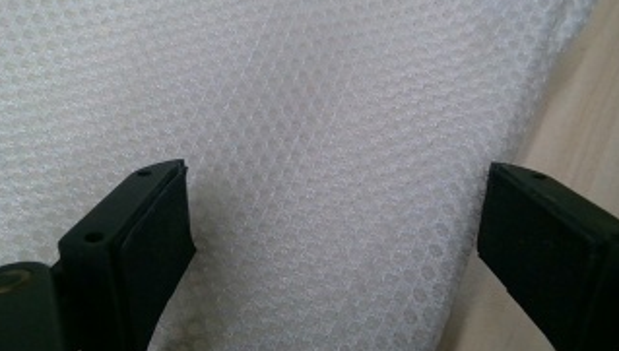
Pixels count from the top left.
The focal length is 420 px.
Nearer to camera: the point at <503, 317>, or the point at <433, 322>?

The point at <433, 322>.

What's the depth of the point at <427, 286> in this frame?

Around 3.8 inches.

Which is farther from the spot the photo was taken from, the point at <561, 125> or the point at <375, 235>?

The point at <561, 125>.

What's the camera depth reading for the point at <280, 49>?

Around 4.8 inches.

